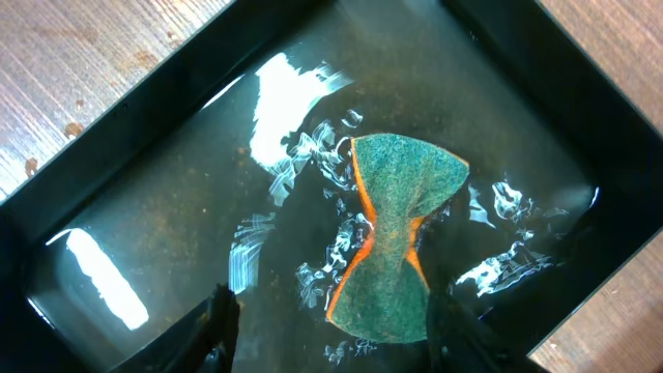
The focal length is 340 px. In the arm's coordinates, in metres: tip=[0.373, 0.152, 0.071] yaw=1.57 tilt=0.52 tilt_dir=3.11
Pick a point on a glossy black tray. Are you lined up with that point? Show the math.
Glossy black tray: pixel (478, 82)
Spot straight below the gripper: (327, 262)
Offset right in the picture ≈ 0.079 m
Offset up in the picture ≈ 0.094 m
Picture right, in the arm's axes = (cos(yaw), sin(yaw)) = (cos(1.57), sin(1.57)) = (0.001, 1.000)
Picture up, in the arm's axes = (-sin(yaw), cos(yaw)) = (-1.000, 0.001)
Move = offset right × picture right + offset up × picture up = 0.079 × (0.001, 1.000) + 0.094 × (-1.000, 0.001) = (-0.094, 0.079) m
Target = tip + move = (0.373, 0.152) + (-0.094, 0.079) = (0.279, 0.231) m
Length of the move = √((-0.094)² + 0.079²) = 0.123 m
Lined up (within 0.02 m)? 0.123 ≥ 0.02, so no
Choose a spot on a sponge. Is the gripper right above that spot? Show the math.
Sponge: pixel (410, 175)
Spot straight below the gripper: (327, 262)
Offset right in the picture ≈ 0.035 m
Offset up in the picture ≈ 0.042 m
Picture right, in the arm's axes = (cos(yaw), sin(yaw)) = (cos(1.57), sin(1.57)) = (0.001, 1.000)
Picture up, in the arm's axes = (-sin(yaw), cos(yaw)) = (-1.000, 0.001)
Move = offset right × picture right + offset up × picture up = 0.035 × (0.001, 1.000) + 0.042 × (-1.000, 0.001) = (-0.042, 0.035) m
Target = tip + move = (0.373, 0.152) + (-0.042, 0.035) = (0.331, 0.187) m
Length of the move = √((-0.042)² + 0.035²) = 0.055 m
Lined up (within 0.02 m)? 0.055 ≥ 0.02, so no
